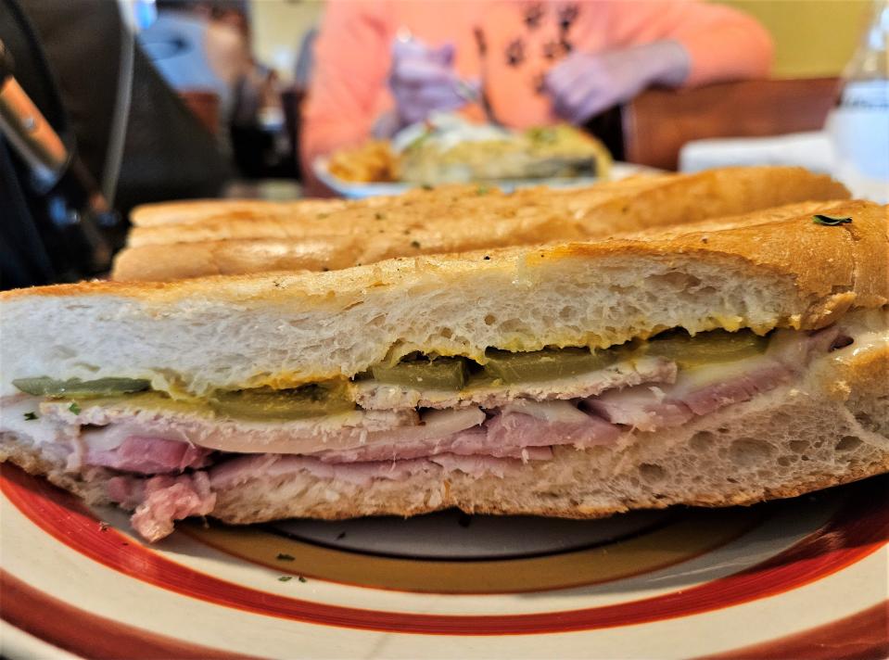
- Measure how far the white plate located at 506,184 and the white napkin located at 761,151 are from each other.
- ~24.1 cm
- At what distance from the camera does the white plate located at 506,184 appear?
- ~67.4 cm
